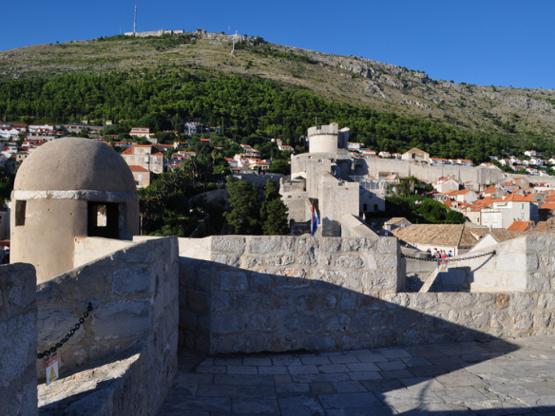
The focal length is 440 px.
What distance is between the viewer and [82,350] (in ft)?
8.99

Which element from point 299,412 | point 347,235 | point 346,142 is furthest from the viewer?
point 346,142

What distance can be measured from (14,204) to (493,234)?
1978 centimetres

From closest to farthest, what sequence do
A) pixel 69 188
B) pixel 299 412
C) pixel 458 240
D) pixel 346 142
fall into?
1. pixel 299 412
2. pixel 69 188
3. pixel 458 240
4. pixel 346 142

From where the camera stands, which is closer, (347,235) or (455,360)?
(455,360)

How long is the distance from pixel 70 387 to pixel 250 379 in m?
1.65

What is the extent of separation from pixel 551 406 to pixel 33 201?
17.6 ft

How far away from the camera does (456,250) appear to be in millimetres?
28284

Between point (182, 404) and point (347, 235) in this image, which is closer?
point (182, 404)

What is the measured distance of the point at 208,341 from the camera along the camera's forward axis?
4208mm

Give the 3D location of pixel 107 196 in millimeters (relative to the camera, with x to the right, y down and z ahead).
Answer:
(-2087, -146, 5429)

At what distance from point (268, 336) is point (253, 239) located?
955 millimetres

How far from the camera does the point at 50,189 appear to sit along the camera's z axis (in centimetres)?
513

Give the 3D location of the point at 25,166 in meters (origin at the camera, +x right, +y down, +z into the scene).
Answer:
(-3.05, -0.50, 5.33)

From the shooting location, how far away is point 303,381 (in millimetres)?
3653

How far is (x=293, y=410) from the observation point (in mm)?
3114

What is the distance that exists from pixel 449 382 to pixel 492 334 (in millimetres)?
1551

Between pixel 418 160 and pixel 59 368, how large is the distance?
3225 inches

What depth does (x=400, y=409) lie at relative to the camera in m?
3.10

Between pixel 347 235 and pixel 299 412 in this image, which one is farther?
pixel 347 235

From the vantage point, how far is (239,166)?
67101 millimetres

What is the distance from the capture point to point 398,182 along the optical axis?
210ft

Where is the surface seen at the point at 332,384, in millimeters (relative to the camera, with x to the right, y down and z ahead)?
(444, 1431, 3590)
